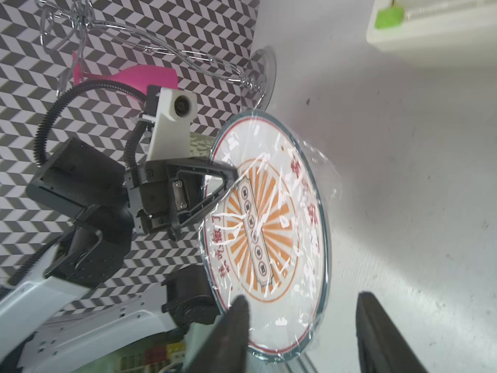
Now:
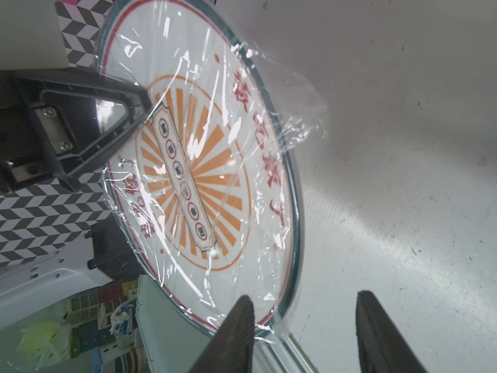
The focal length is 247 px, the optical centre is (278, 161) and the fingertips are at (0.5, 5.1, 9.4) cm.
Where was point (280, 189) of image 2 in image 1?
[317, 231]
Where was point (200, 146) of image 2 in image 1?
[267, 203]
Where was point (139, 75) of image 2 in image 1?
[234, 159]
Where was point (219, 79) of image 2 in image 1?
[283, 160]
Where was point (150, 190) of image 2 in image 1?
[229, 238]
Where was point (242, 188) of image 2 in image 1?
[293, 231]
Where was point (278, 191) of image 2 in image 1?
[315, 233]
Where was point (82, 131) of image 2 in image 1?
[194, 196]
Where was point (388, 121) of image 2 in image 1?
[405, 189]
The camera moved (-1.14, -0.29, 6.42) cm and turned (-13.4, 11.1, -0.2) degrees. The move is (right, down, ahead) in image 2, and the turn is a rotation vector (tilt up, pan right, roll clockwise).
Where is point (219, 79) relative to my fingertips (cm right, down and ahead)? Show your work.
Match in image 1: (283, 160)
Lens distortion: small, but non-square pixels can throw off triangulation
Depth ≈ 11.1 cm
Right of the camera ≈ -2.6 cm
Down from the camera ≈ -3.4 cm
From the fingertips = (right, down, depth) − fingertips = (-2.6, -3.4, 11.1) − (0.5, 5.1, 9.4) = (-3.1, -8.5, 1.7) cm
Between the fingers? no
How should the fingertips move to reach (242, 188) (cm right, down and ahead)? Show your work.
Match in image 1: (293, 231)
Lens distortion: small, but non-square pixels can throw off triangulation
Depth ≈ 12.1 cm
Right of the camera = (x − centre x) × depth ÷ focal length = (242 − 278) × 12.1 ÷ 247 = -1.8 cm
Down from the camera = (y − centre y) × depth ÷ focal length = (188 − 161) × 12.1 ÷ 247 = 1.3 cm
From the fingertips = (right, down, depth) − fingertips = (-1.8, 1.3, 12.1) − (0.5, 5.1, 9.4) = (-2.3, -3.8, 2.7) cm
Between the fingers? no
